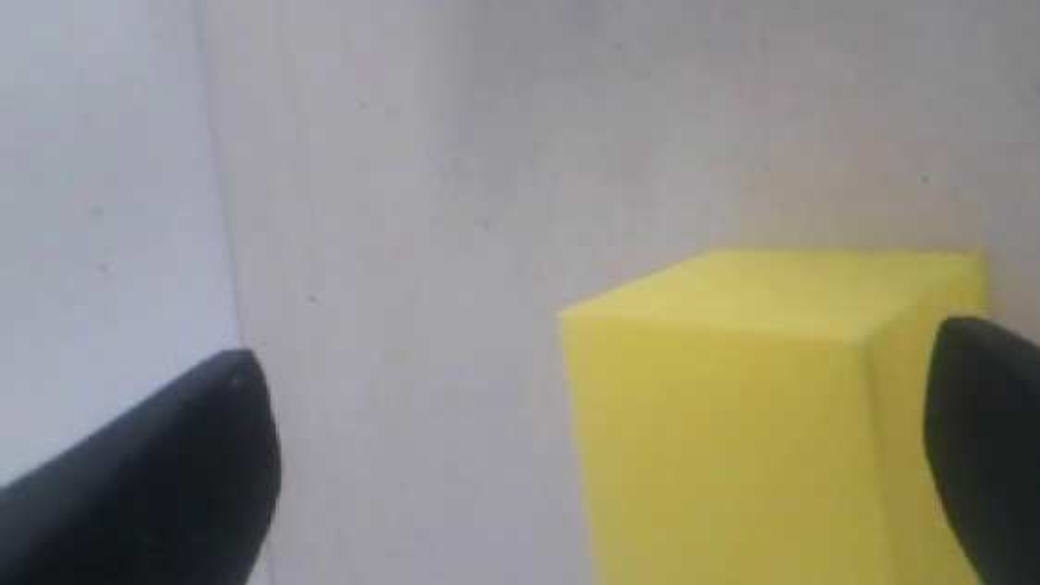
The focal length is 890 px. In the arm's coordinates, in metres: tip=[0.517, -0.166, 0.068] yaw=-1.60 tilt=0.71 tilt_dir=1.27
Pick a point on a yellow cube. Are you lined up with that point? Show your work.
Yellow cube: pixel (770, 537)
Where the gripper would land if lowered straight down: (711, 365)
Offset right in the image: about 0.013 m
Offset up in the image: about -0.026 m
Image right, in the arm's axes = (cos(yaw), sin(yaw)) = (cos(-1.60), sin(-1.60)) = (-0.029, -1.000)
Image up, in the arm's axes = (-sin(yaw), cos(yaw)) = (1.000, -0.029)
Move = offset right * image right + offset up * image up = 0.013 * (-0.029, -1.000) + (-0.026) * (1.000, -0.029) = (-0.026, -0.012) m
Goal = tip + move = (0.517, -0.166) + (-0.026, -0.012) = (0.491, -0.178) m
Length of the move = sqrt((-0.026)^2 + (-0.012)^2) = 0.029 m
Lined up (within 0.02 m)? 0.029 >= 0.02, so no
